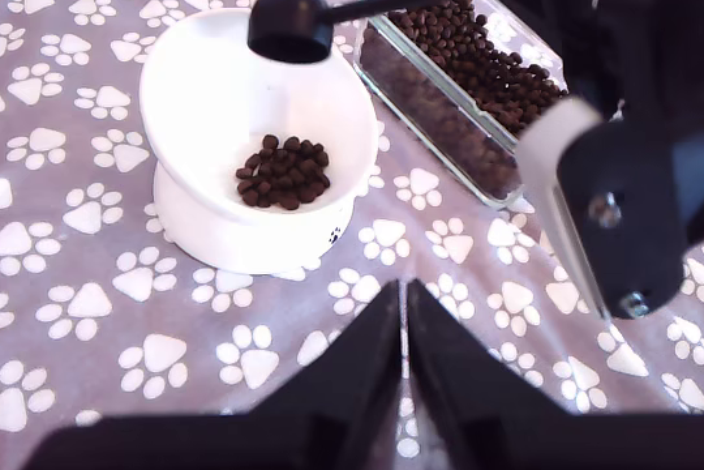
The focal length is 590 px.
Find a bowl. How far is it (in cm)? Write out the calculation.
Pixel: (206, 111)
Endpoints: (241, 8), (283, 272)
Size in the image = √((283 − 241)² + (272 − 8)²) = 267 px
Real size ≈ 15.1 cm
Distance from the camera = focal length × real size / size in the image = 590 × 15.1 / 267 = 33.4 cm
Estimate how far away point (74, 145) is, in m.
0.36
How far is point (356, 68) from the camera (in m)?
0.45
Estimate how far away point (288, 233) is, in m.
0.32
